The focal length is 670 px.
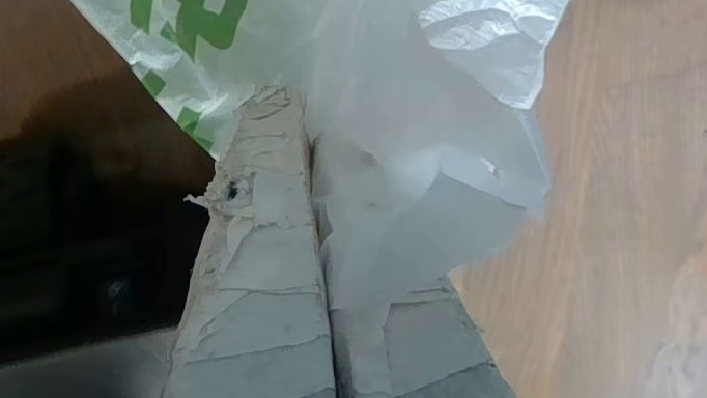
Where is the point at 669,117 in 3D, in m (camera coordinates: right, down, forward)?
(0.309, -0.083, 0.712)

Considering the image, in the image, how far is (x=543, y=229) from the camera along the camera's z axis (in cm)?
76.9

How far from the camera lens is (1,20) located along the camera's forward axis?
46.0cm

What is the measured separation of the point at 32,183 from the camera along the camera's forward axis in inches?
17.89

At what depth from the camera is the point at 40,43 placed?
48.0 cm

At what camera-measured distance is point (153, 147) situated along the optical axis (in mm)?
570

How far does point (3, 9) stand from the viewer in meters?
0.456

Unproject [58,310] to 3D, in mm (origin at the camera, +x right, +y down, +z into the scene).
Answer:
(-162, 62, 350)

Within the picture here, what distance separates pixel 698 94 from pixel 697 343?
1.432ft

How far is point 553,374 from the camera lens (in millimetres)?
958

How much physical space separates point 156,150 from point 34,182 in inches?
5.28

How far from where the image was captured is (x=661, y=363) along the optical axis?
1008mm

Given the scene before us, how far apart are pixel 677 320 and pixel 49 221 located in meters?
0.814

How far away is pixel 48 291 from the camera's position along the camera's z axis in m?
0.354

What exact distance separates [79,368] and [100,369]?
0.035 feet

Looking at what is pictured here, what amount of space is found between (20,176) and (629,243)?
663mm

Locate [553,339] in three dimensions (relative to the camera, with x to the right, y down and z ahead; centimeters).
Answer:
(24.5, 17.5, 90.5)

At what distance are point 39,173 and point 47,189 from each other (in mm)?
16
